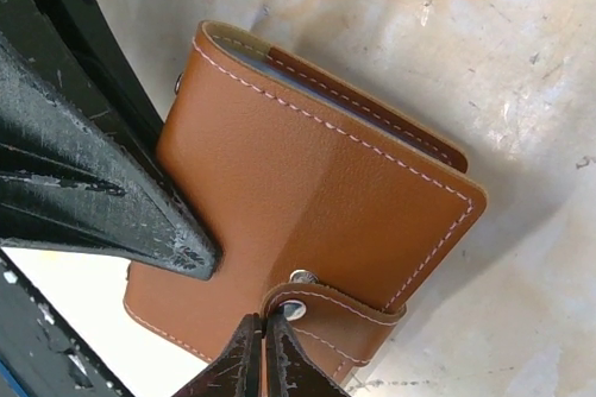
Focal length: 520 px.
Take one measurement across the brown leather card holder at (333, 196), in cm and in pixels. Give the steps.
Physical size ≈ 7.6 cm
Edges: (158, 159), (411, 294)
Apparent size = sqrt((411 - 158)^2 + (294 - 159)^2) = 287 px
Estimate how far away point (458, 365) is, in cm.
14.8
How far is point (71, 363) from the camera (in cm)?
25.8
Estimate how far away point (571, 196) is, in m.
0.122
